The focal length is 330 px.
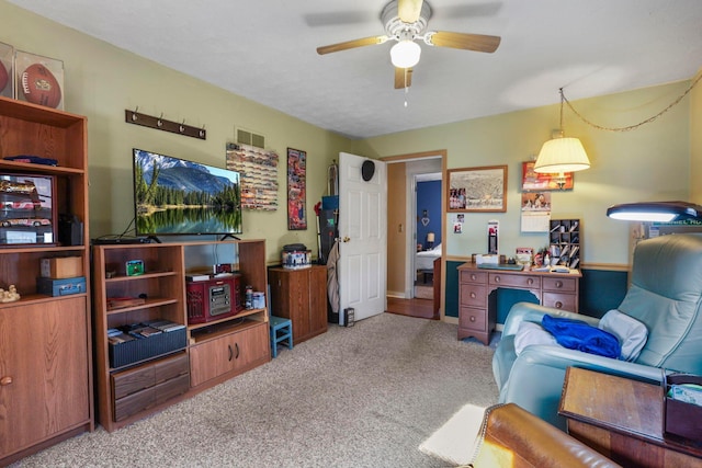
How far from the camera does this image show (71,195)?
2018 mm

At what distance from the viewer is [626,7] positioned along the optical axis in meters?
1.90

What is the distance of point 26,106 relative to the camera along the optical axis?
5.63 ft

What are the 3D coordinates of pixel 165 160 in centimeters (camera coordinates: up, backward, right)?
(53, -238, -134)

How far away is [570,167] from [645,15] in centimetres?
119

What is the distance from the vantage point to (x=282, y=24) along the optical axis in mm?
2104

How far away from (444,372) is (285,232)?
219 cm

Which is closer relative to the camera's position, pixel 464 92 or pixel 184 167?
pixel 184 167

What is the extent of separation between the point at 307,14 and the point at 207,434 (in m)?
2.56

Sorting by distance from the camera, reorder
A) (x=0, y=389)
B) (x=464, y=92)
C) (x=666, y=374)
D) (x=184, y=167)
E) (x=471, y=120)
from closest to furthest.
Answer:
1. (x=666, y=374)
2. (x=0, y=389)
3. (x=184, y=167)
4. (x=464, y=92)
5. (x=471, y=120)

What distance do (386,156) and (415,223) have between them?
1.40 metres

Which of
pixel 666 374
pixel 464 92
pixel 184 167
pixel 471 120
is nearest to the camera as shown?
pixel 666 374

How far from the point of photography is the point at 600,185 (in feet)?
10.8

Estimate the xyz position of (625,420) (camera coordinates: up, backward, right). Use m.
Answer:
(-0.54, -0.95, 0.79)

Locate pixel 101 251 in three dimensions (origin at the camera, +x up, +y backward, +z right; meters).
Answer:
(-0.10, -1.93, -1.45)

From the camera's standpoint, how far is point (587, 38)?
2227mm

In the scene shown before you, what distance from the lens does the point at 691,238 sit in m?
1.54

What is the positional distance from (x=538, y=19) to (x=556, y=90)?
4.42ft

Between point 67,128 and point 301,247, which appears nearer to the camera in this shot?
point 67,128

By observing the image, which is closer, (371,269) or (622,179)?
(622,179)

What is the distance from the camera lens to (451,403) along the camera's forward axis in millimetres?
2242

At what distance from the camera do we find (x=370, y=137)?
15.5ft

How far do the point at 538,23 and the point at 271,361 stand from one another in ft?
10.5
